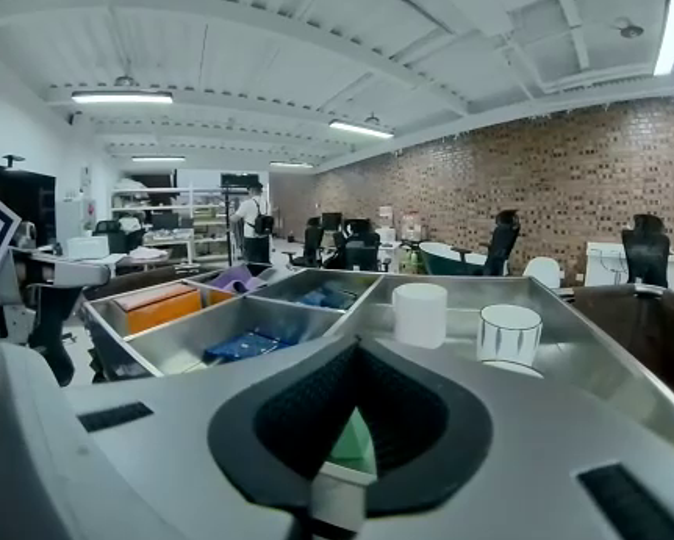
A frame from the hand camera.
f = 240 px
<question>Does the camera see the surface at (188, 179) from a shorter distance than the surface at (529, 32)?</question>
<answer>Nope.</answer>
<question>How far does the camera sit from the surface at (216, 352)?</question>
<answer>0.36 metres.</answer>
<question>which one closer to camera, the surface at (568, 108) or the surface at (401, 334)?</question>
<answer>The surface at (401, 334).</answer>
